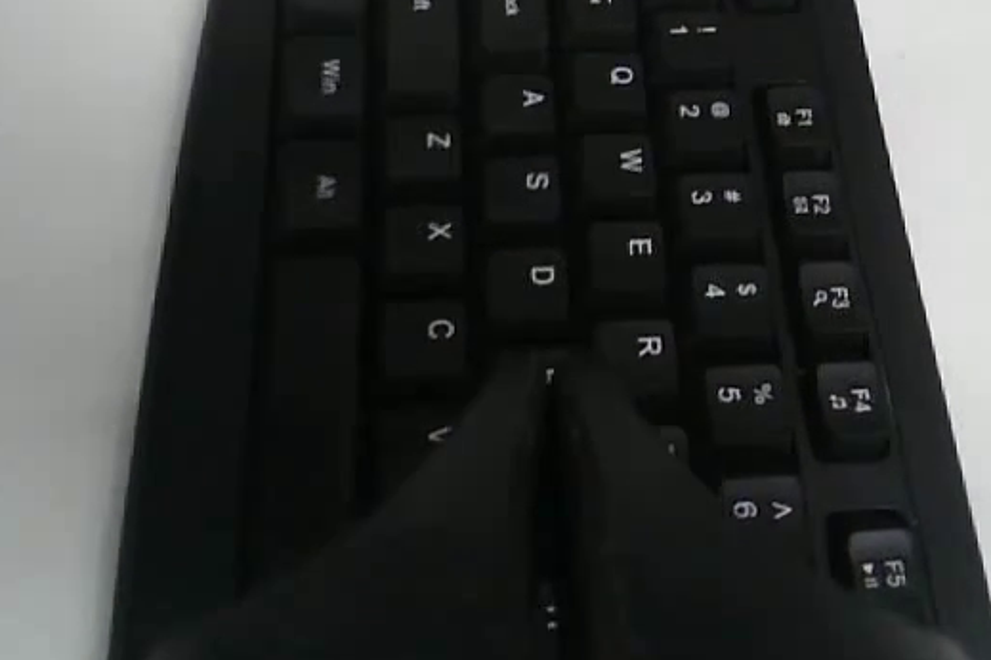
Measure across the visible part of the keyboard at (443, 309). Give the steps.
True size: about 14.3 cm
Edge pixels: (155, 309), (921, 309)
Size in pixels = 921 - 155 = 766 px
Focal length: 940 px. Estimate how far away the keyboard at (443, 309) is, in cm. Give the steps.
Depth = focal length * true size / size in pixels = 940 * 14.3 / 766 = 17.5 cm
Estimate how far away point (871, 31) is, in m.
0.229
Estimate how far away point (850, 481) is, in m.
0.166
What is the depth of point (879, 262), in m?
0.183
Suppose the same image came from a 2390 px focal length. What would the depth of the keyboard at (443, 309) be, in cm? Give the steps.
Depth = focal length * true size / size in pixels = 2390 * 14.3 / 766 = 44.6 cm
